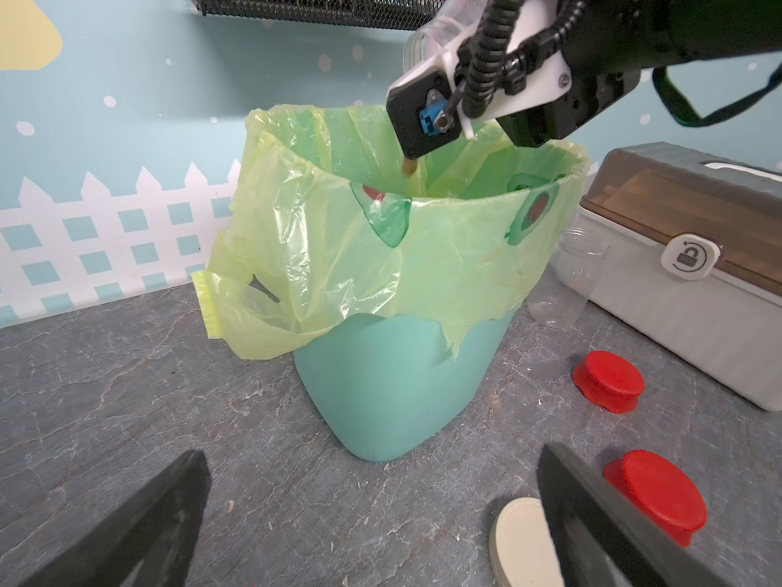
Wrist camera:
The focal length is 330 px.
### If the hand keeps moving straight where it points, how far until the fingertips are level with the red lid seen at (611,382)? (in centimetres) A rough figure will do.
About 23 centimetres.

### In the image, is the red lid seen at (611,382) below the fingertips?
No.

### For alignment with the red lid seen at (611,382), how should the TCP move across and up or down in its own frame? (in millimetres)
Go 282 millimetres to the right and 179 millimetres down.

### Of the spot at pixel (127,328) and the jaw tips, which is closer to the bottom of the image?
The jaw tips are closer to the bottom edge than the spot at pixel (127,328).

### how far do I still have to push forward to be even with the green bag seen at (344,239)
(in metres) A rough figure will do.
About 0.09 metres.

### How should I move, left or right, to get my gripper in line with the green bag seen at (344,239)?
Left.

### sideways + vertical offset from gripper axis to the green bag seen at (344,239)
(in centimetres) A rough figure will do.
1 centimetre to the left and 3 centimetres up.

